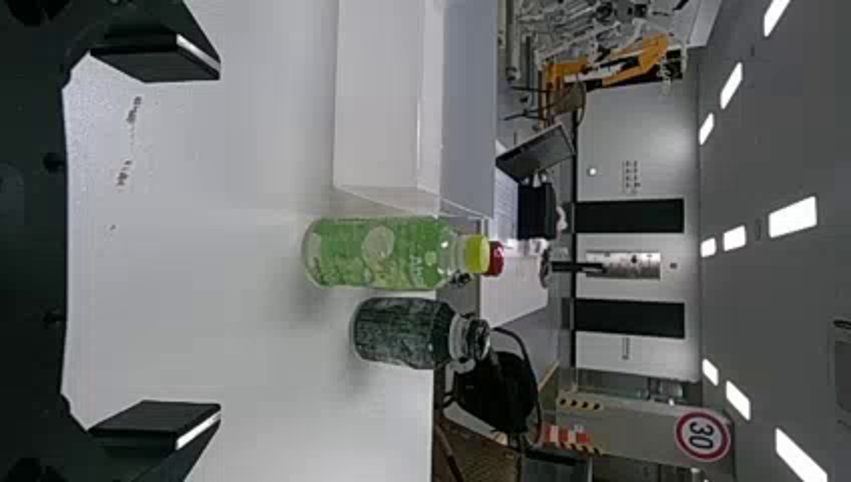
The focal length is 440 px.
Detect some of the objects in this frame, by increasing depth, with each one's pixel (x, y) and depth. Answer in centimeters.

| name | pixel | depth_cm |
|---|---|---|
| green bottle | [394, 254] | 34.2 |
| white box | [416, 103] | 37.6 |
| dark bottle | [418, 334] | 40.9 |
| black computer monitor | [550, 147] | 145.1 |
| round speed limit sign | [701, 436] | 404.2 |

